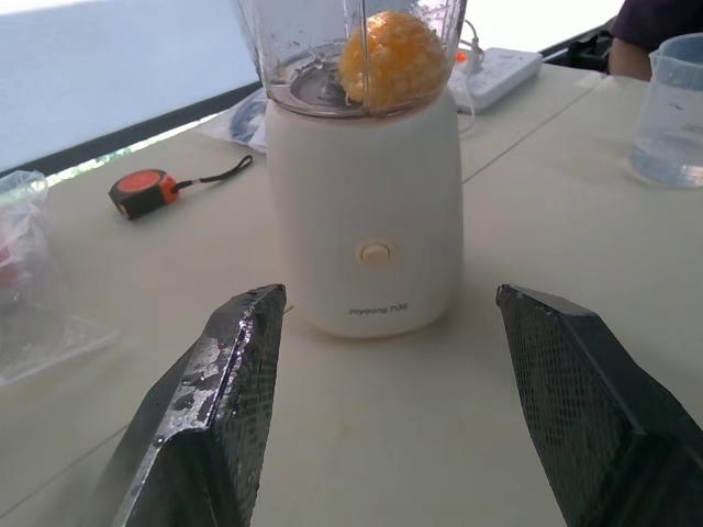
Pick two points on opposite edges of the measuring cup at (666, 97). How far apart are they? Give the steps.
Actual size ≈ 12.6 cm
Edge pixels: (666, 41), (666, 183)
Apparent size = 183 - 41 = 142 px
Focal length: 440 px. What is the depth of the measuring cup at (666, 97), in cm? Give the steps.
Distance from the camera = focal length · actual size / apparent size = 440 · 12.6 / 142 = 39.0 cm
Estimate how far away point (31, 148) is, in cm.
66.1
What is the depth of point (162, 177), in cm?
47.1
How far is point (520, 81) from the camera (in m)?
0.575
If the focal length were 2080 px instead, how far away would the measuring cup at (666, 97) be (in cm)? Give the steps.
Distance from the camera = focal length · actual size / apparent size = 2080 · 12.6 / 142 = 184.6 cm
